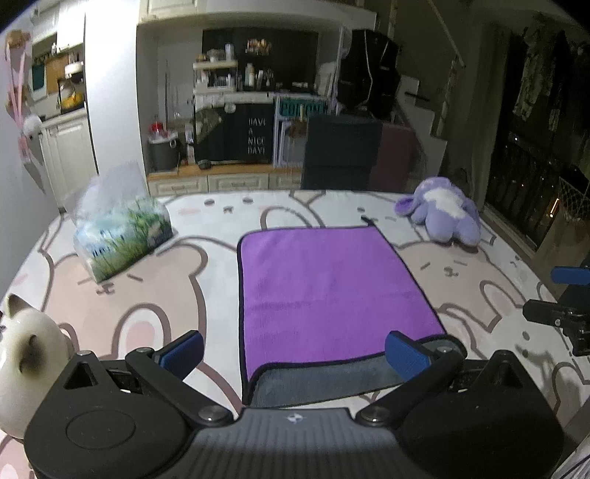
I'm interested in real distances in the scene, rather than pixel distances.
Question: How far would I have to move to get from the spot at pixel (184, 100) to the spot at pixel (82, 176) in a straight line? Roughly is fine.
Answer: About 110 centimetres

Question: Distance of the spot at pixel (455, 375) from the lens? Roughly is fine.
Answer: About 8 centimetres

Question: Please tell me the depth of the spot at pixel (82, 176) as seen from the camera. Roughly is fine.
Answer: About 172 centimetres

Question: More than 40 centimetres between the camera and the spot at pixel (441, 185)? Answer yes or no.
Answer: Yes

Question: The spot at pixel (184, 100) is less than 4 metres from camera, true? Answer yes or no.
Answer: Yes

